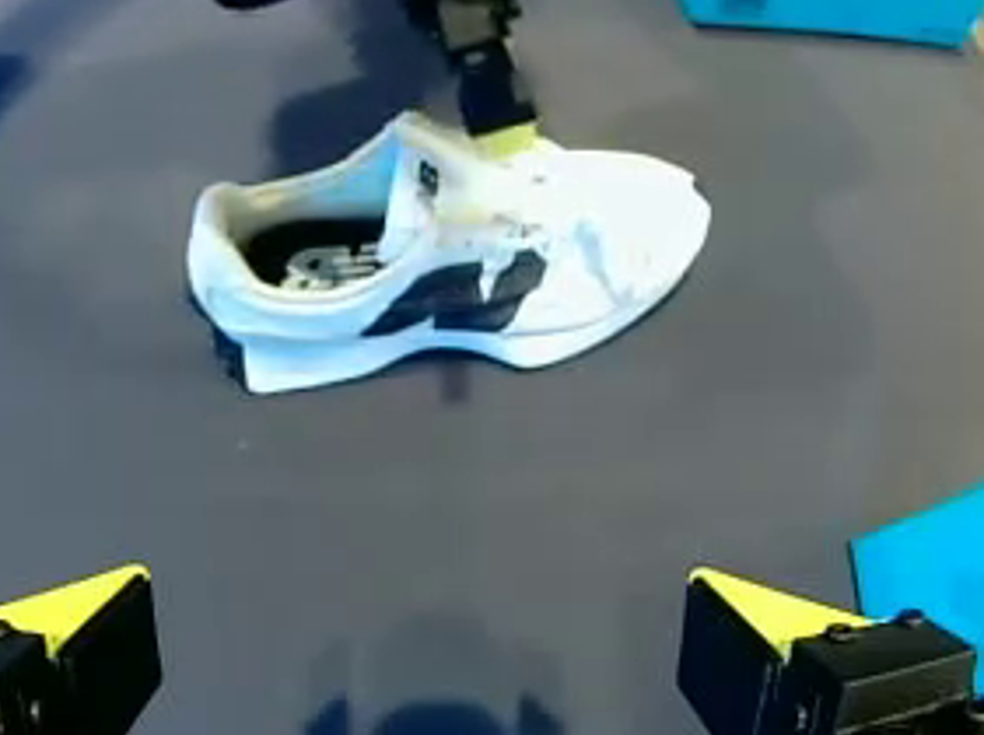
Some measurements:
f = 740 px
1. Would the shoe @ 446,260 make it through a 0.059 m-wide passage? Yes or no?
no
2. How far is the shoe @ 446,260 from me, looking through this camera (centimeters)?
34.7
